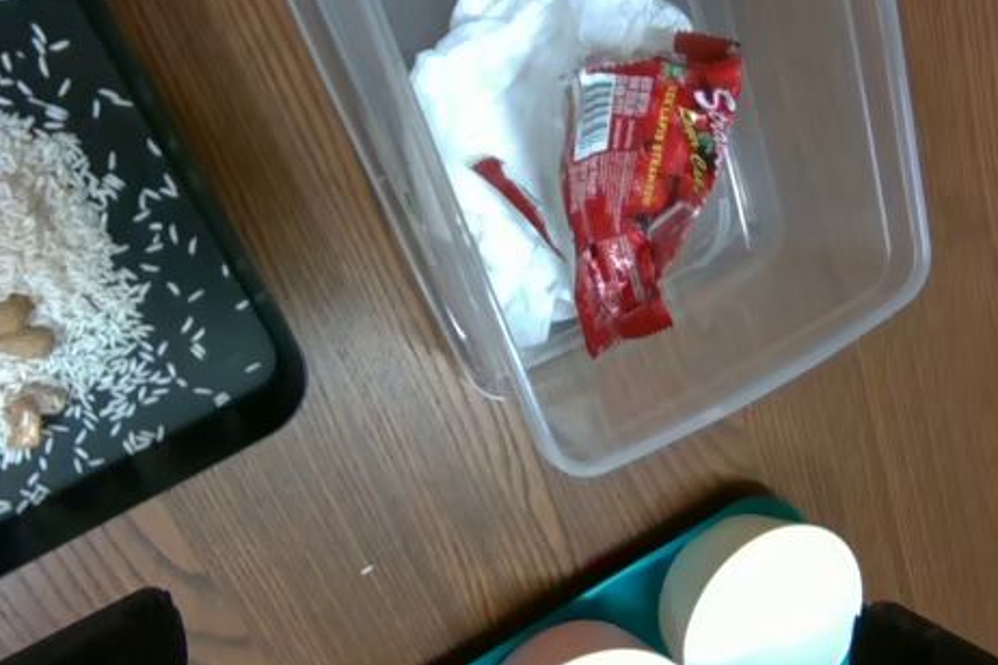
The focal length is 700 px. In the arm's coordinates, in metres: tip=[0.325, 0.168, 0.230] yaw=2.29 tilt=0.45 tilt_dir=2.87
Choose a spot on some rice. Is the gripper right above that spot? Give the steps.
Rice: pixel (29, 247)
Where the gripper would land: (317, 347)
Gap right in the picture ≈ -0.101 m
Gap up in the picture ≈ 0.045 m
Picture right, in the arm's axes = (cos(yaw), sin(yaw)) = (cos(2.29), sin(2.29)) = (-0.659, 0.752)
Picture up, in the arm's axes = (-sin(yaw), cos(yaw)) = (-0.752, -0.659)
Move = gap right × picture right + gap up × picture up = -0.101 × (-0.659, 0.752) + 0.045 × (-0.752, -0.659) = (0.033, -0.106) m
Target = tip + move = (0.325, 0.168) + (0.033, -0.106) = (0.358, 0.062) m
Length of the move = √(0.033² + (-0.106)²) = 0.111 m
Lined up (within 0.02 m)? 0.111 ≥ 0.02, so no
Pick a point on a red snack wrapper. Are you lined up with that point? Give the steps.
Red snack wrapper: pixel (653, 106)
Where the gripper would land: (317, 347)
Gap right in the picture ≈ 0.123 m
Gap up in the picture ≈ 0.100 m
Picture right, in the arm's axes = (cos(yaw), sin(yaw)) = (cos(2.29), sin(2.29)) = (-0.659, 0.752)
Picture up, in the arm's axes = (-sin(yaw), cos(yaw)) = (-0.752, -0.659)
Move = gap right × picture right + gap up × picture up = 0.123 × (-0.659, 0.752) + 0.100 × (-0.752, -0.659) = (-0.156, 0.027) m
Target = tip + move = (0.325, 0.168) + (-0.156, 0.027) = (0.169, 0.195) m
Length of the move = √((-0.156)² + 0.027²) = 0.158 m
Lined up (within 0.02 m)? 0.158 ≥ 0.02, so no
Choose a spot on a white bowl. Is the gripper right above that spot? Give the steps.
White bowl: pixel (763, 579)
Where the gripper would land: (317, 347)
Gap right in the picture ≈ 0.215 m
Gap up in the picture ≈ -0.125 m
Picture right, in the arm's axes = (cos(yaw), sin(yaw)) = (cos(2.29), sin(2.29)) = (-0.659, 0.752)
Picture up, in the arm's axes = (-sin(yaw), cos(yaw)) = (-0.752, -0.659)
Move = gap right × picture right + gap up × picture up = 0.215 × (-0.659, 0.752) + (-0.125) × (-0.752, -0.659) = (-0.048, 0.244) m
Target = tip + move = (0.325, 0.168) + (-0.048, 0.244) = (0.277, 0.412) m
Length of the move = √((-0.048)² + 0.244²) = 0.249 m
Lined up (within 0.02 m)? 0.249 ≥ 0.02, so no
